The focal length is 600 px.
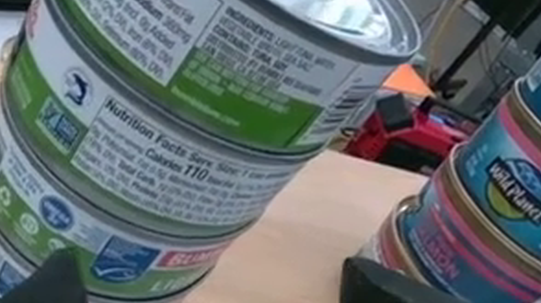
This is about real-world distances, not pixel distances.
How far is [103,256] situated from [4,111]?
0.045 m

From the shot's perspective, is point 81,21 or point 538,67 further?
point 538,67

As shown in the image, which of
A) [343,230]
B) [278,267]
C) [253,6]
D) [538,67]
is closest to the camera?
[253,6]

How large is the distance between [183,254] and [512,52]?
320.5 cm

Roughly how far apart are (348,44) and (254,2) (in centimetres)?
2.0

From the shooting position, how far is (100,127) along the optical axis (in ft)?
0.409

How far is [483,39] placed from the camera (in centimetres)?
325.1

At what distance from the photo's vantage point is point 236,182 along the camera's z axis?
135 millimetres

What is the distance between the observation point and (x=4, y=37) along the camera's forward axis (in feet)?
1.873

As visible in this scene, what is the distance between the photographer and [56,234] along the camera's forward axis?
0.467ft

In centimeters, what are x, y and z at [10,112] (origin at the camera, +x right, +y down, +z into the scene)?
(-6.4, -1.0, 13.8)

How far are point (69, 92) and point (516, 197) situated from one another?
0.632 ft

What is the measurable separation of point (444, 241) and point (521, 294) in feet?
0.120

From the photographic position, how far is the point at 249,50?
11.3 cm

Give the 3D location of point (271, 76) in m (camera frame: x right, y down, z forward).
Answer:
(0.000, -0.014, 0.117)

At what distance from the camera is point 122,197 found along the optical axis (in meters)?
0.133

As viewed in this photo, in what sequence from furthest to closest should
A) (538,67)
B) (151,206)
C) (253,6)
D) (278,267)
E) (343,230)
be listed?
1. (343,230)
2. (278,267)
3. (538,67)
4. (151,206)
5. (253,6)

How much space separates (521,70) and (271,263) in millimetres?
2892

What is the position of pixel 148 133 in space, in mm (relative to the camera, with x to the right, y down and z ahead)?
(-26, -4, 123)

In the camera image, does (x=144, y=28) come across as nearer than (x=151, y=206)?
Yes

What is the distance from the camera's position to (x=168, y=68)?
11.5 centimetres

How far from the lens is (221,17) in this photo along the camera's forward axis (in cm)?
11.0
